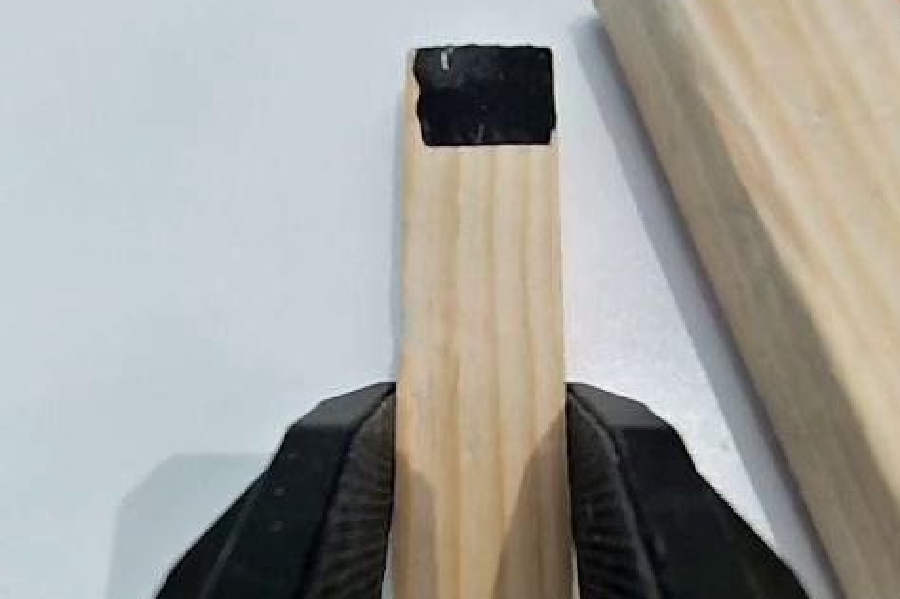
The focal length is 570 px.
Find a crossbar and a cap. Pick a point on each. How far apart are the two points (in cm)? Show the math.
Crossbar: at (478, 291), depth ≈ 9.8 cm
Cap: at (482, 96), depth ≈ 10.5 cm
Gap across the image ≈ 3.6 cm
Depth gap = 10.5 - 9.8 = 0.7 cm
Straight-line distance = √(gap across the image² + depth gap²) = √(3.6² + 0.7²) = 3.7 cm
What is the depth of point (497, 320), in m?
0.097
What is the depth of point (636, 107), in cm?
12.7
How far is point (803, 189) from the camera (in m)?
0.099
